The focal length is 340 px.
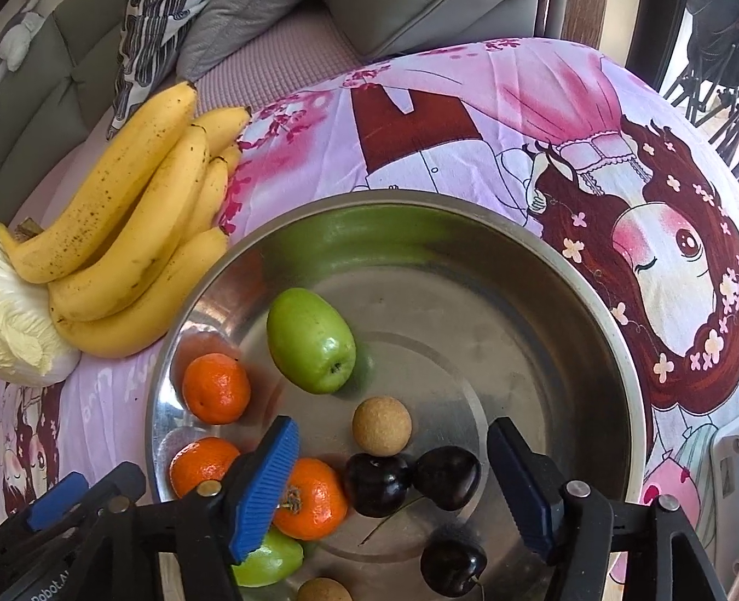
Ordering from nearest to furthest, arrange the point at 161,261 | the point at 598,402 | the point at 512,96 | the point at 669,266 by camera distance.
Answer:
the point at 598,402, the point at 669,266, the point at 161,261, the point at 512,96

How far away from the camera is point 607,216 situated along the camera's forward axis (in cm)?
15.3

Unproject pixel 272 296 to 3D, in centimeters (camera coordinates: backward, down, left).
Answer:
(-18.0, -0.3, 5.4)

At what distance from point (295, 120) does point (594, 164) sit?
0.23m

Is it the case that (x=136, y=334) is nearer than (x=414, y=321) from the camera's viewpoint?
No

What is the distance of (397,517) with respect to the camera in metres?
0.13

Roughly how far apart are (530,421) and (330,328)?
0.10m

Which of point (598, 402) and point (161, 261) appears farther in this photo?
point (161, 261)

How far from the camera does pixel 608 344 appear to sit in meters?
0.10

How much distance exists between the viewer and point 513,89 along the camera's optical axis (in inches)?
8.36

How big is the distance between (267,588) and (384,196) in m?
0.21

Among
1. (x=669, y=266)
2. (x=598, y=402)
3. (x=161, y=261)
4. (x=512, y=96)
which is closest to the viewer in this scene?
(x=598, y=402)

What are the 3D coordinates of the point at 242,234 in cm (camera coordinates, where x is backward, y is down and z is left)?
(-21.7, -4.7, 8.7)

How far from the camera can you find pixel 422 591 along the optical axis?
112 millimetres

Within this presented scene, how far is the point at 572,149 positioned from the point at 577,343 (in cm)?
14.0

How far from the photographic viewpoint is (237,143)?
10.61 inches

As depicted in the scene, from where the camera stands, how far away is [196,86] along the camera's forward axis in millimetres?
344

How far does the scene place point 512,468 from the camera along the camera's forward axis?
8.0 centimetres

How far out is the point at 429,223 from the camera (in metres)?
0.15

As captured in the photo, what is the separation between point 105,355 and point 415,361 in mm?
230

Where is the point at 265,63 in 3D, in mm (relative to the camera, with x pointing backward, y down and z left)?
(-323, -293, 130)

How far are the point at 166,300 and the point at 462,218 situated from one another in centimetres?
18.5
